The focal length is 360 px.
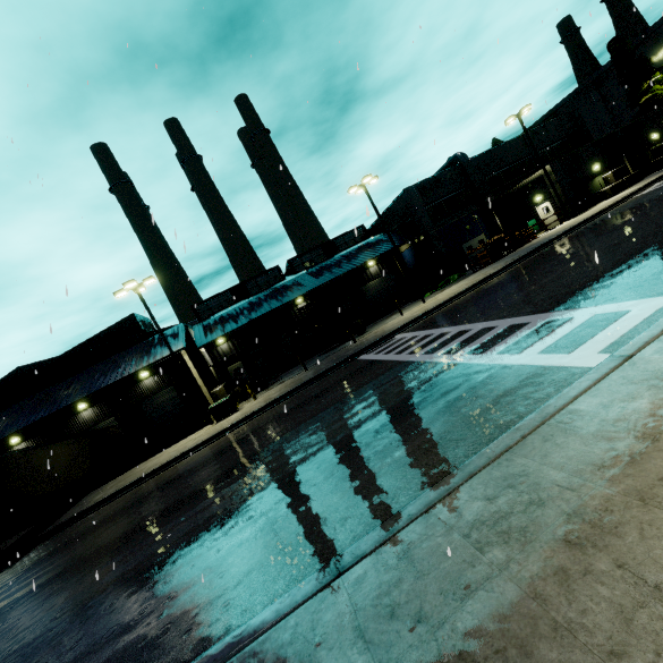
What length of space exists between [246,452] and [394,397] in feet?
19.6

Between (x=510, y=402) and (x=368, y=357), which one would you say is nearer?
(x=510, y=402)

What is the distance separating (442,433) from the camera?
21.5 ft

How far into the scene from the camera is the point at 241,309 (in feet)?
121

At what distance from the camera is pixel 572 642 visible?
2325 millimetres

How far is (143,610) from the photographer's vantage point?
6.23 meters

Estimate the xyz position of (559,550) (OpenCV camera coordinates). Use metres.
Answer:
(1.89, 1.81, 2.96)

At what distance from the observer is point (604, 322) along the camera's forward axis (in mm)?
7415

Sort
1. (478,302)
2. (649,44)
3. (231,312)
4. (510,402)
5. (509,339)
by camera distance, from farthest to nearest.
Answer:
(649,44), (231,312), (478,302), (509,339), (510,402)

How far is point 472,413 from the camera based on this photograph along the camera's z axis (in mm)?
6700

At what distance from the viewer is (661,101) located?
1397 inches

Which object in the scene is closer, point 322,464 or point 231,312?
point 322,464

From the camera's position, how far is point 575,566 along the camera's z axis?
9.08ft

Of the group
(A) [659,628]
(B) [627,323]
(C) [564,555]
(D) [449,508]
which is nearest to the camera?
(A) [659,628]

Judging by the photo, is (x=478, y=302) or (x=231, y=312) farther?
(x=231, y=312)

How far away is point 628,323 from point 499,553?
592cm

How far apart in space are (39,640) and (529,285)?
1769cm

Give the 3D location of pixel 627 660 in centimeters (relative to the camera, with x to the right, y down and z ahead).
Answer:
(174, 193, 210)

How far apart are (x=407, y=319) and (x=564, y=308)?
13.4 meters

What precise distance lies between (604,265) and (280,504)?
1227 centimetres

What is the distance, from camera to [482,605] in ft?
9.43

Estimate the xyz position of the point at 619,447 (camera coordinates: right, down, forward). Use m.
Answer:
(2.97, 1.19, 3.65)

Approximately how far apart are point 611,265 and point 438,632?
40.8ft
